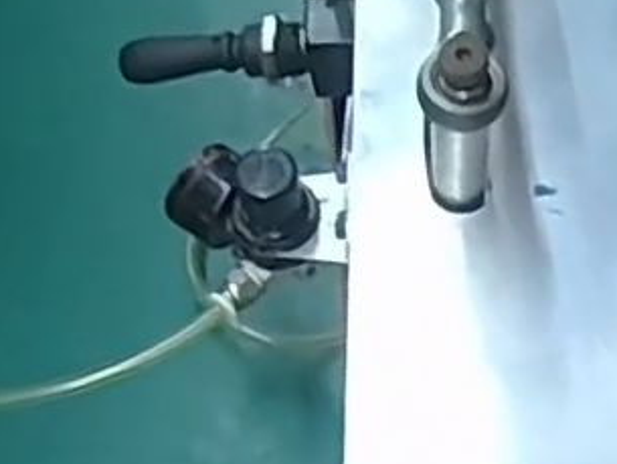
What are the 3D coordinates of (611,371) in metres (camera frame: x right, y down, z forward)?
(0.084, 0.038, 0.316)

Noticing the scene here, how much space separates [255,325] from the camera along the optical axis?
48.3 centimetres

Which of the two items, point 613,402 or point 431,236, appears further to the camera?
point 431,236

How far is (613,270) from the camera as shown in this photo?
0.330 metres

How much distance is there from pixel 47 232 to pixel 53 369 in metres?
0.088

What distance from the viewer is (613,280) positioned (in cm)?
32.9

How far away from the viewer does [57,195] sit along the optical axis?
54.1 cm

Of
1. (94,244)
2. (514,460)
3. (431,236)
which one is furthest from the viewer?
(94,244)

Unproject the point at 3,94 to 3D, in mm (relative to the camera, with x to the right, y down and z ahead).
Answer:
(-153, -69, 616)

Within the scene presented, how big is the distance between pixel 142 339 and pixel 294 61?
12.3 centimetres

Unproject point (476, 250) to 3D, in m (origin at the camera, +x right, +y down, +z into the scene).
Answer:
(0.050, 0.005, 0.343)

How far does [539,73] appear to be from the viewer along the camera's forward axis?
1.219 ft

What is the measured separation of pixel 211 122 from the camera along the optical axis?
56.4 centimetres

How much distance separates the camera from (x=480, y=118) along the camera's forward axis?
29.9 centimetres

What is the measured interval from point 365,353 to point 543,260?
0.191ft

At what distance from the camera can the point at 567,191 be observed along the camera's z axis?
1.136ft

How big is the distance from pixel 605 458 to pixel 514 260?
6.5 cm

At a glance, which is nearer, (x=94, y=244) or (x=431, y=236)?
(x=431, y=236)

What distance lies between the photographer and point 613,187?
1.129ft

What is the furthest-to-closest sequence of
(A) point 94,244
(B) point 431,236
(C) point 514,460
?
1. (A) point 94,244
2. (B) point 431,236
3. (C) point 514,460

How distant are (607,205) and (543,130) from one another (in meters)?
0.034

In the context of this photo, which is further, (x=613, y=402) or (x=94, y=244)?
(x=94, y=244)

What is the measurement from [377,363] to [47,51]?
0.365 meters
